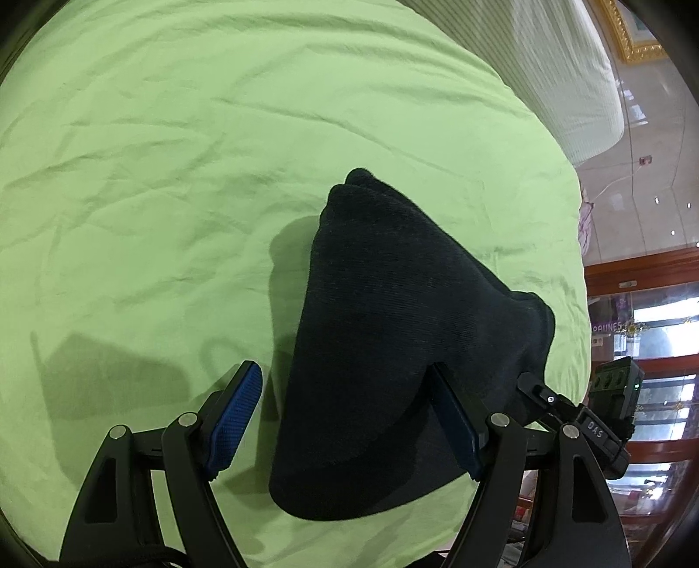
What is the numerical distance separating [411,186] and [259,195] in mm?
124

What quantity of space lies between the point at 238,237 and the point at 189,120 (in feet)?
0.274

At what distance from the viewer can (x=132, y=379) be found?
9.8cm

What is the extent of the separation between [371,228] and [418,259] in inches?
1.01

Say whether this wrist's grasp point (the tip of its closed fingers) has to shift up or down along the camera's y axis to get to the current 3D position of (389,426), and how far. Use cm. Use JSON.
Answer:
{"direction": "down", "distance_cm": 2.6}

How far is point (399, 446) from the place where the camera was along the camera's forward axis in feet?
0.372

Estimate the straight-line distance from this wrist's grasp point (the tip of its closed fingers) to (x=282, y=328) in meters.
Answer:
0.039

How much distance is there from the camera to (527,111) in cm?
38.5

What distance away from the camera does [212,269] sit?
0.415 ft

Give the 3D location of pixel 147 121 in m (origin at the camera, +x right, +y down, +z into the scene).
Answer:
(-0.115, -0.100, 0.102)

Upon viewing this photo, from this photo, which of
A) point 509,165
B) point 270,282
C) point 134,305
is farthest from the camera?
point 509,165

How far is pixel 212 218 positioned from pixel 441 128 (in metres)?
0.245

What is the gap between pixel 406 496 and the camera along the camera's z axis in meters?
0.115

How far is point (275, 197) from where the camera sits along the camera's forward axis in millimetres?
147

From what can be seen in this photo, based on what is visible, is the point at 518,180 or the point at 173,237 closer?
the point at 173,237

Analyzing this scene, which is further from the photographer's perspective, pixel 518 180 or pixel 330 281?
pixel 518 180

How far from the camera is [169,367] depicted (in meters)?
0.110

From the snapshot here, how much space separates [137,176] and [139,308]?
70 mm

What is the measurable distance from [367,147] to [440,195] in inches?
3.24

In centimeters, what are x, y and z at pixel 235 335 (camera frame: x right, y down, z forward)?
(-5.6, 2.2, 13.0)

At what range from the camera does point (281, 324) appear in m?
0.144

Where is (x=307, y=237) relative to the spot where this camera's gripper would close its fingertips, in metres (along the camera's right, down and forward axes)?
(-0.022, -0.067, 0.026)

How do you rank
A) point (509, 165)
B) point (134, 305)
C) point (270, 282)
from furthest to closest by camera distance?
point (509, 165), point (270, 282), point (134, 305)

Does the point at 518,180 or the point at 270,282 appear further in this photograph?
the point at 518,180

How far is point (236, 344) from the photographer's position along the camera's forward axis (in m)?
0.130

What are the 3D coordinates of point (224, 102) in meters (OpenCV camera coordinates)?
(-0.076, -0.121, 0.129)

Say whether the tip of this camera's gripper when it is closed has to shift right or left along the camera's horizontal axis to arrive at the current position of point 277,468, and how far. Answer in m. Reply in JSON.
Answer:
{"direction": "left", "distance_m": 0.033}
